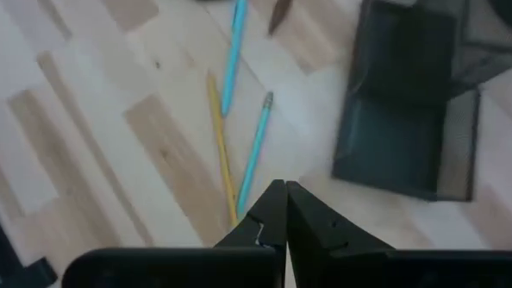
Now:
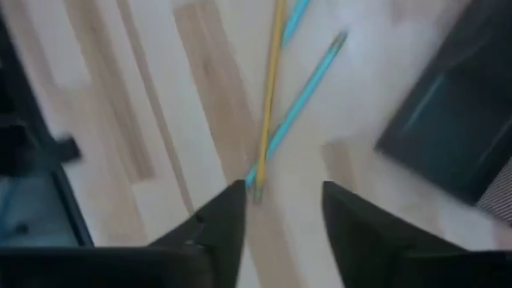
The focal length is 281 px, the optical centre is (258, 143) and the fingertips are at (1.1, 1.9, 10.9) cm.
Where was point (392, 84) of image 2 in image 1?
[324, 121]
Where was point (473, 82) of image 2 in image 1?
[384, 97]
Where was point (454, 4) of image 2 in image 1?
[344, 49]
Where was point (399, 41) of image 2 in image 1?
[315, 88]
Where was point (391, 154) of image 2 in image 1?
[347, 177]
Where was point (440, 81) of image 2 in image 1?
[359, 104]
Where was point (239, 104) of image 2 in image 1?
[202, 179]
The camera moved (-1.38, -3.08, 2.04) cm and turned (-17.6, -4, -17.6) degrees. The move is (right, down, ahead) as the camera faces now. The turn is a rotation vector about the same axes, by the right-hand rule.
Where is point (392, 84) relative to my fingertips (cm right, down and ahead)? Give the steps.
In image 1: (324, 121)
Lens distortion: small
Without the rotation = (324, 121) rotated by (17.6, 4, 17.6) degrees = (368, 56)
Parallax in y = 56 − 84 = -28 px
Pixels from centre = 56 − 143 = -87 px
Depth = (focal length × move down − pixels from centre × move ahead) / parallax = (281 × (-3.08) − (-87) × 2.04) / (-28) = (-865.48 − (-177.48)) / (-28) = -688 / (-28) = 24.6 cm
Right of the camera = (x − centre x) × depth / focal length = (392 − 258) × 24.6 / 281 = 11.7 cm
Down from the camera = (y − centre y) × depth / focal length = (84 − 143) × 24.6 / 281 = -5.2 cm
From the fingertips = (right, down, depth) − fingertips = (11.7, -5.2, 24.6) − (1.1, 1.9, 10.9) = (10.6, -7.1, 13.7) cm
Would the fingertips close on that exact spot? no
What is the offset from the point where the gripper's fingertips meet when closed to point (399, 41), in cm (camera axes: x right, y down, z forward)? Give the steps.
In image 1: (315, 88)
Lens distortion: small
Without the rotation = (315, 88) rotated by (17.6, 4, 17.6) degrees = (373, 16)
Parallax in x = 373 − 399 = -26 px
Pixels from centre = 373 − 258 = 115 px
Depth = (focal length × move right − pixels from centre × move ahead) / parallax = (281 × (-1.38) − 115 × 2.04) / (-26) = (-387.78 − 234.6) / (-26) = -622.38 / (-26) = 23.9 cm
Right of the camera ≈ 12.1 cm
Down from the camera ≈ -8.8 cm
From the fingertips = (right, down, depth) − fingertips = (12.1, -8.8, 23.9) − (1.1, 1.9, 10.9) = (11.0, -10.7, 13.0) cm
Would the fingertips close on that exact spot? no
